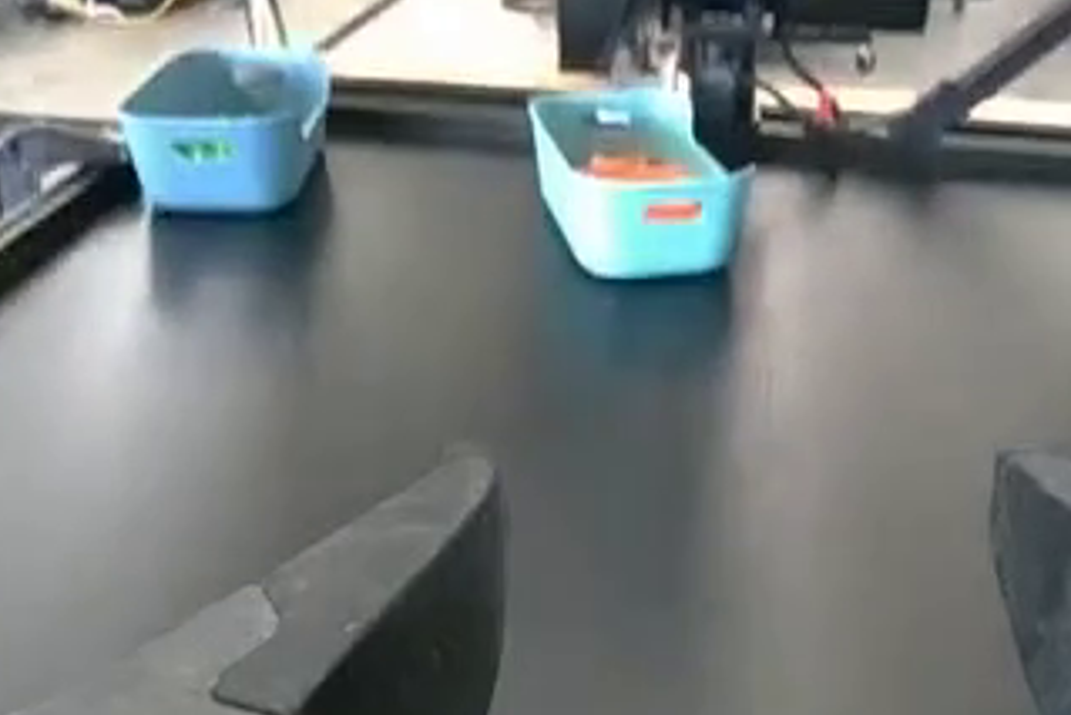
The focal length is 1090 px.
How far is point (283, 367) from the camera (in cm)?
48.5
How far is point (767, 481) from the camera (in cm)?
43.1
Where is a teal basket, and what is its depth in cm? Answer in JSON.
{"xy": [196, 146], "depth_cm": 60.8}
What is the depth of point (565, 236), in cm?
61.9
